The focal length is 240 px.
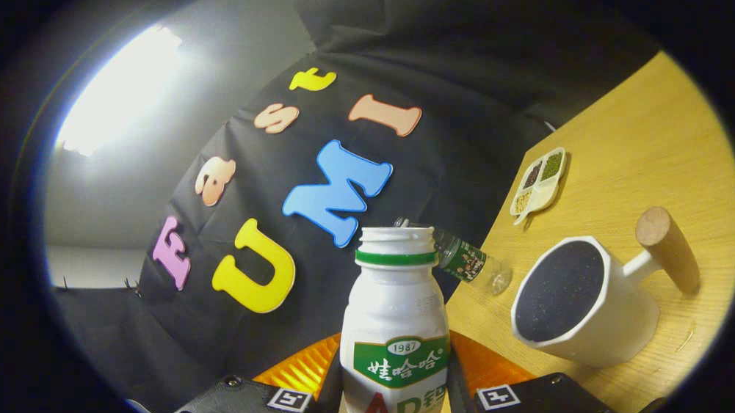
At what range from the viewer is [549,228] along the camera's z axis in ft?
0.920

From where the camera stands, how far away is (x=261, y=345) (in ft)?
2.014

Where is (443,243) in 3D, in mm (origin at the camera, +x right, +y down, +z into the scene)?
(107, 59, 323)

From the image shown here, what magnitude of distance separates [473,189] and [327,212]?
0.505 metres

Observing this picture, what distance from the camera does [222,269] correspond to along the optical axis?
740mm

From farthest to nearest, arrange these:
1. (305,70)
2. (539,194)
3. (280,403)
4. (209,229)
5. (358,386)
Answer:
(305,70) > (209,229) > (539,194) > (358,386) > (280,403)

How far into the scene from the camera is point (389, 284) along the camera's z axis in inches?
3.72

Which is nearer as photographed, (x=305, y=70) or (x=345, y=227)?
(x=345, y=227)

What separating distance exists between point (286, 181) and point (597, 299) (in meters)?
0.909

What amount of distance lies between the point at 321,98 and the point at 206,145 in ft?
2.176

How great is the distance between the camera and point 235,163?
937 mm

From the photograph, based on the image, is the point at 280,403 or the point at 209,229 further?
the point at 209,229

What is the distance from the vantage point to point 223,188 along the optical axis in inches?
35.05

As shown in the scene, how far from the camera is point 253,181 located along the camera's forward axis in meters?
0.882

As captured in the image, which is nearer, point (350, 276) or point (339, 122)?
point (350, 276)

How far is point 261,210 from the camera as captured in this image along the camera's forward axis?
2.695 ft

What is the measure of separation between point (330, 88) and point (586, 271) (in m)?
1.261

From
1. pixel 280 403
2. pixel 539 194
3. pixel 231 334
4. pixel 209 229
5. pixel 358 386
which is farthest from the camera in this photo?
pixel 209 229

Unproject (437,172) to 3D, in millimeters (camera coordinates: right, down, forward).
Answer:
(244, -142, 819)

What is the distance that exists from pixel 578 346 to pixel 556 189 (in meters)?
0.351

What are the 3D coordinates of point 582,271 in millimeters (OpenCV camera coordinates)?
(105, 33, 79)

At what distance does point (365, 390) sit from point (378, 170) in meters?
0.804

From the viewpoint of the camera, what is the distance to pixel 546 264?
116 millimetres
